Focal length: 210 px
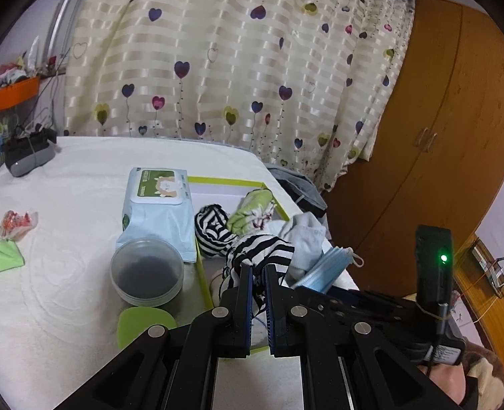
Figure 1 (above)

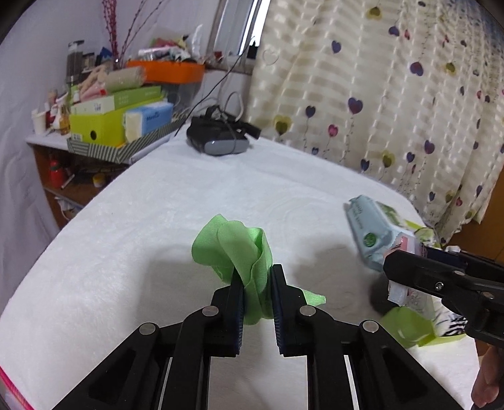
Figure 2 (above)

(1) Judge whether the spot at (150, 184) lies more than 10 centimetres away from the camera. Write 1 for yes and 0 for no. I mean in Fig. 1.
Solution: 1
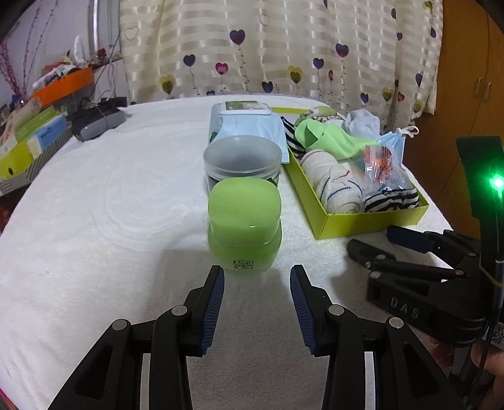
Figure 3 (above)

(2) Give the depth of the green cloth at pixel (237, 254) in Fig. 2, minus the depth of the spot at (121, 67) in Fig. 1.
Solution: -32.7 centimetres
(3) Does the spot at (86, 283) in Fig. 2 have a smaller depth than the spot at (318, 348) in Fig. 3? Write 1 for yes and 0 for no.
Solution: 0
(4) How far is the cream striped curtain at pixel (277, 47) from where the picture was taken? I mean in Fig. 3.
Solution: Approximately 57.2 centimetres
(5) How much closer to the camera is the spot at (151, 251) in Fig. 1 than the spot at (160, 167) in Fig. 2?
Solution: 19.1 centimetres
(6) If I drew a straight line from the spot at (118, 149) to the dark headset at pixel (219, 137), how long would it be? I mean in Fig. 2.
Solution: Approximately 22.0 centimetres
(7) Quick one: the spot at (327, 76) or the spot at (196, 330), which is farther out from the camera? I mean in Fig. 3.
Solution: The spot at (327, 76)
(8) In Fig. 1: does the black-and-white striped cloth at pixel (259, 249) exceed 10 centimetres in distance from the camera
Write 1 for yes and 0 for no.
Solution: 1
